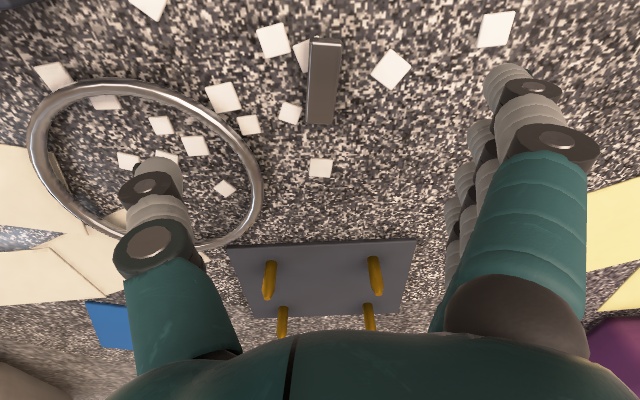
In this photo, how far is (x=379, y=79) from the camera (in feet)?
0.588

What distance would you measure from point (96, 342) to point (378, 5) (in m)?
0.539

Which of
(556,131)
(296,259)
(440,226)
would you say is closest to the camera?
(556,131)

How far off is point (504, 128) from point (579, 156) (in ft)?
0.079

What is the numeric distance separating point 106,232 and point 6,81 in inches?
4.83

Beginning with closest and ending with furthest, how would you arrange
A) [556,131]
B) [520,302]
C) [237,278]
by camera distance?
1. [520,302]
2. [556,131]
3. [237,278]

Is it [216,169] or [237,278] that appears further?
[237,278]

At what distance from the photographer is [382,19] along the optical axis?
16.0 centimetres

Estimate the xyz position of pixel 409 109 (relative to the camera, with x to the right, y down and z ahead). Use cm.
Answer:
(5.8, -5.9, 19.5)

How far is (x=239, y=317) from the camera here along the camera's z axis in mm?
384

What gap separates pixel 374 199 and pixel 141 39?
188mm

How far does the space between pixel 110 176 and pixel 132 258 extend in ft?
0.572

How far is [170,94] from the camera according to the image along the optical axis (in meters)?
0.177

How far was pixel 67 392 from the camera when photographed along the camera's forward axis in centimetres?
58.0

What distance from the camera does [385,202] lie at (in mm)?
251

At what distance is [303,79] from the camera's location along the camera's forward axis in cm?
18.1

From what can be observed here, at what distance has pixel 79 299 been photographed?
341mm

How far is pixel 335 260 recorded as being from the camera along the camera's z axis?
0.295m

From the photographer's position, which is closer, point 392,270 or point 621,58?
point 621,58

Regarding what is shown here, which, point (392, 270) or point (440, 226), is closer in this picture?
point (440, 226)

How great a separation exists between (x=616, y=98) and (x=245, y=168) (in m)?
0.249

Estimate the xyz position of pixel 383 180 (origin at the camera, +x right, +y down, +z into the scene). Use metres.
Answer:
(0.050, -0.015, 0.235)

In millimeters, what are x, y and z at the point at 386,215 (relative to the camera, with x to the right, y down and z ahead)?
(58, 14, 262)
